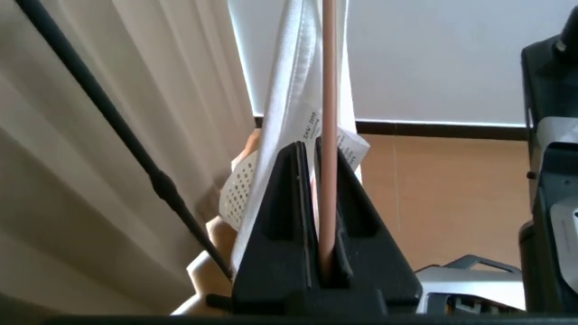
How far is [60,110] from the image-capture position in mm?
551

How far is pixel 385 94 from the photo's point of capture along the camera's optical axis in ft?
4.77

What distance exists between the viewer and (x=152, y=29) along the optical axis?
757 mm

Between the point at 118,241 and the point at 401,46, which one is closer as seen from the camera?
the point at 118,241

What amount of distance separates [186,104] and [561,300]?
931 millimetres

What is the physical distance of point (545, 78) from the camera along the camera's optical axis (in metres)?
0.45

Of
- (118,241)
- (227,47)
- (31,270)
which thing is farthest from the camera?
(227,47)

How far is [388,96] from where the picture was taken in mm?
1455

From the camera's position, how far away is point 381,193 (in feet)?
4.54

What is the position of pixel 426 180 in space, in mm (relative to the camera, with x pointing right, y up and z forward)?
(675, -79, 1393)

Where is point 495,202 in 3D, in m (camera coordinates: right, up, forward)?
(0.909, -0.170, 1.251)

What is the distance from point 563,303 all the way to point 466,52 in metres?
1.19

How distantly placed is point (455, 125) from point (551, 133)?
120.4cm

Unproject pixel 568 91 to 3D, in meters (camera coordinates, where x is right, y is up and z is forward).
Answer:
(0.412, 0.105, 0.419)

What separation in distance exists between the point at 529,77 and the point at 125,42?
828mm

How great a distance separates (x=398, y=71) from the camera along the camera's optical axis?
134.2cm

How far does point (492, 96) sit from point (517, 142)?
334 mm

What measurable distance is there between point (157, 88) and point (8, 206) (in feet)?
1.43

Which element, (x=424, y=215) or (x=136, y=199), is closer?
(x=136, y=199)

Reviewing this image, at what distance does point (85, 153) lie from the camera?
2.022 ft

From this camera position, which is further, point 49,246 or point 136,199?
point 136,199

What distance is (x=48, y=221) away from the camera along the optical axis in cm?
56.6

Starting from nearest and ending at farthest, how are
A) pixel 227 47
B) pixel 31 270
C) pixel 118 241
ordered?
pixel 31 270
pixel 118 241
pixel 227 47
